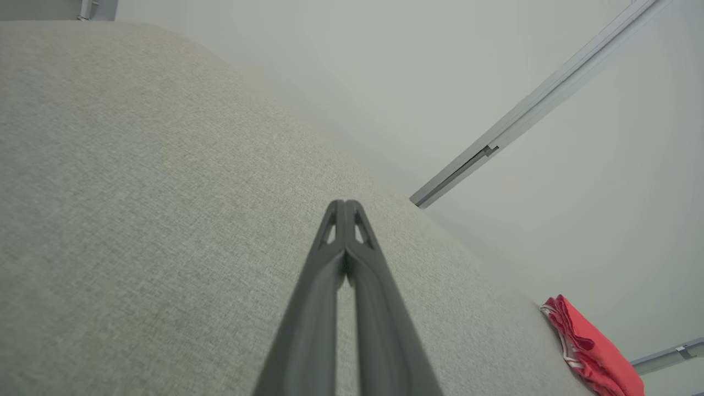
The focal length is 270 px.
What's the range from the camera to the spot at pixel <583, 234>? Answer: 30 inches
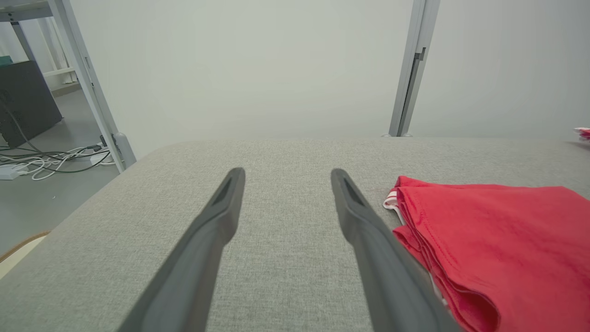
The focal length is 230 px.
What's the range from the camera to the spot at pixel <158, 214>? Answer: 11 inches
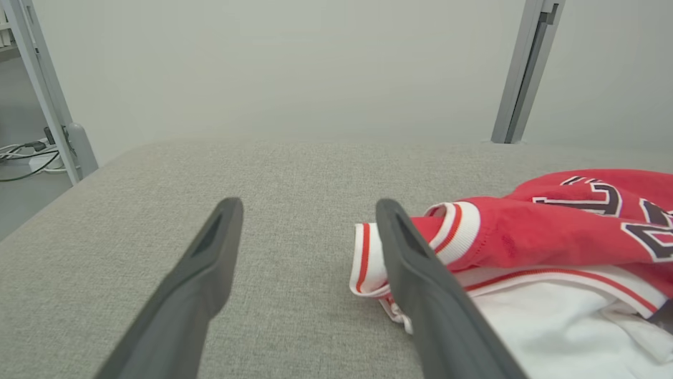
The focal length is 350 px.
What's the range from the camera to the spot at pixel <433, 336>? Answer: 3 inches
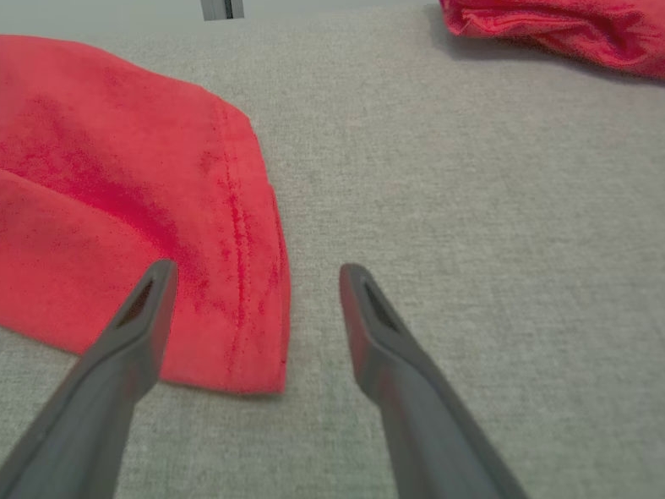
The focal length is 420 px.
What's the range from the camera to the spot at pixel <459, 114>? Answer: 9 inches
